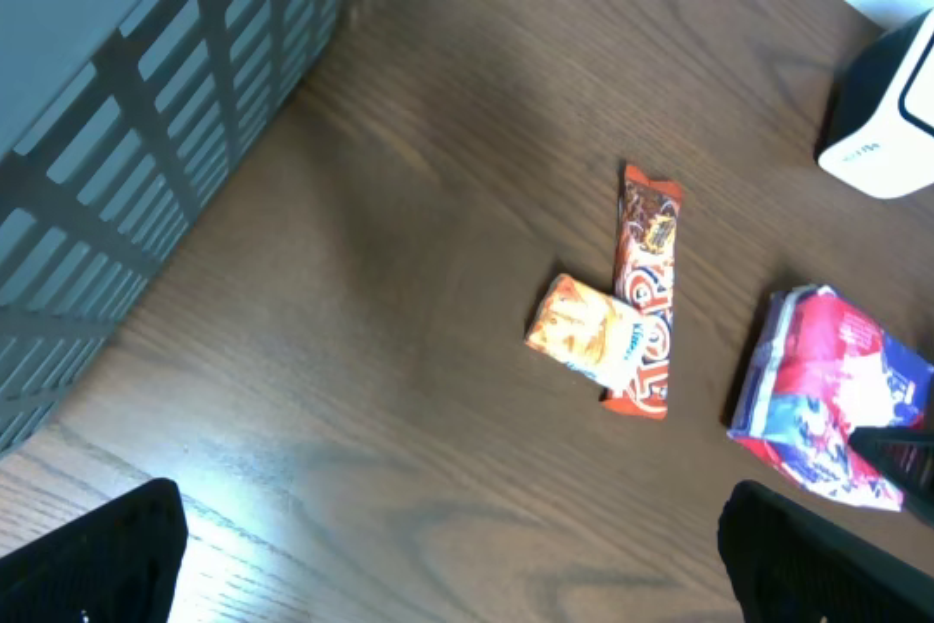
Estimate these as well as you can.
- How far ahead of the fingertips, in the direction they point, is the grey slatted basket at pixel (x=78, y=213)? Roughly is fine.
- 11cm
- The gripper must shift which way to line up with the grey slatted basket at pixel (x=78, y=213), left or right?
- Left
